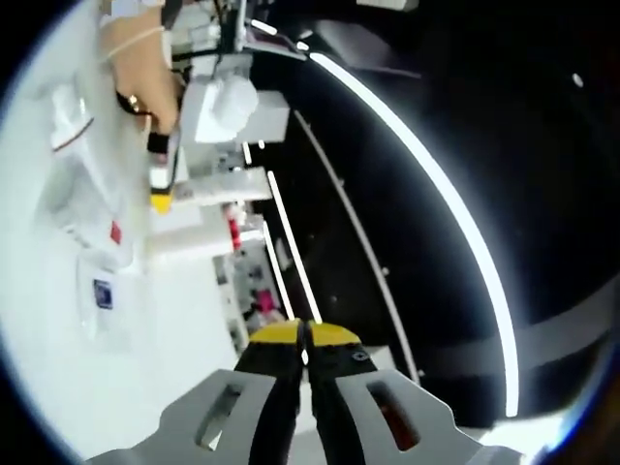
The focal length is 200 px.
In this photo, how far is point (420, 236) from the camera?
2179mm

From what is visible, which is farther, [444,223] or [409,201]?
[409,201]

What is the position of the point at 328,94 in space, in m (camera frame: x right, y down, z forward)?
(0.375, -2.437, 3.060)

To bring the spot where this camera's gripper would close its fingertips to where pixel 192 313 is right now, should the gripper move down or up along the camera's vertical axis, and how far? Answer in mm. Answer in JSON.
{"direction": "down", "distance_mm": 116}

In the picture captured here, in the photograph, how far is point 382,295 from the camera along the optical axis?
2.860 meters

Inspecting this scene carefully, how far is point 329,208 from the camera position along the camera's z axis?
378.9 centimetres

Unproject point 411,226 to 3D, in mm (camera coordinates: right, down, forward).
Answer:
(1266, -64, 2293)

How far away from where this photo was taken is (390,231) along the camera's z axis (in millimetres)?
2600

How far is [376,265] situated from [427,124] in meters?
1.945

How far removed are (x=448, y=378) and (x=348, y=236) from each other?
2.789 m

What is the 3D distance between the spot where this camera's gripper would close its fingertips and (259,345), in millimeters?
59

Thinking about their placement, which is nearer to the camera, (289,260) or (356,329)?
(356,329)

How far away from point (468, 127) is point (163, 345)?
7.642ft

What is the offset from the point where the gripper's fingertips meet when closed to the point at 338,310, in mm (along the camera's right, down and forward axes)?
(620, 1568, 3841)

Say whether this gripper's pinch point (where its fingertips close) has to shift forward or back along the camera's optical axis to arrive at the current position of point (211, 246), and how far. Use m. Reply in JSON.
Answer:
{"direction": "forward", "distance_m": 0.118}

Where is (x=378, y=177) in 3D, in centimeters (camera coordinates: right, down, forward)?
(96.2, -73.2, 262.5)

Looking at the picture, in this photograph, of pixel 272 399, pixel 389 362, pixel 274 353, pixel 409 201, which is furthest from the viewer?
pixel 389 362

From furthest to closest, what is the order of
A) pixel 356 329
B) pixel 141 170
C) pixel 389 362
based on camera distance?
pixel 356 329 → pixel 389 362 → pixel 141 170

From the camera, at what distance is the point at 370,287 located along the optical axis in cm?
308.0

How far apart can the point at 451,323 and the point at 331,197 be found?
111.68 inches

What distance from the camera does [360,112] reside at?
2595 mm

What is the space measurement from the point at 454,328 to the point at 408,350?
2.720 feet

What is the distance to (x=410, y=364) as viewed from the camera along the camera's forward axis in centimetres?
219.8

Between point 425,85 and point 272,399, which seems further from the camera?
point 425,85

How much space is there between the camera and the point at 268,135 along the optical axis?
3.681 m

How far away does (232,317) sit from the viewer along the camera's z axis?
2195 millimetres

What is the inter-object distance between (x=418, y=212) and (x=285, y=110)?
9.306 feet
